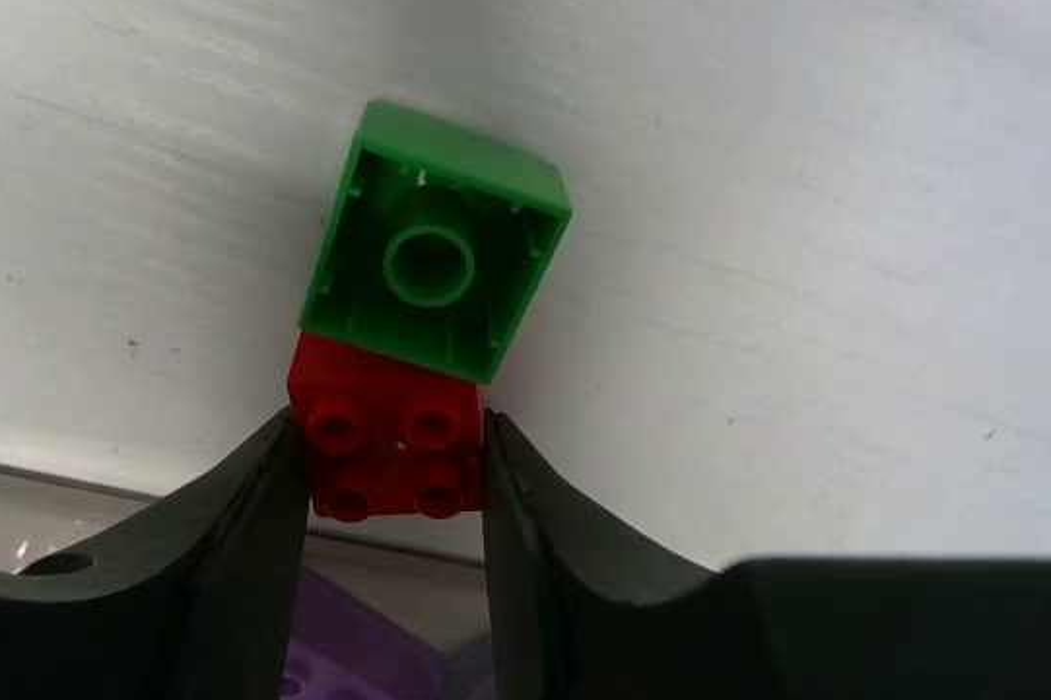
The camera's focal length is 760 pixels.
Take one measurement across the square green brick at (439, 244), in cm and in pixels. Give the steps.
Real size ~ 3.7 cm
Edge pixels: (403, 359), (476, 133)
Size in the image = sqrt((476 - 403)**2 + (359 - 133)**2) = 237 px
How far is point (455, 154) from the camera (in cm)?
10.8
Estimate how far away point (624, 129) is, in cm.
12.1
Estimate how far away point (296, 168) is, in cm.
12.6
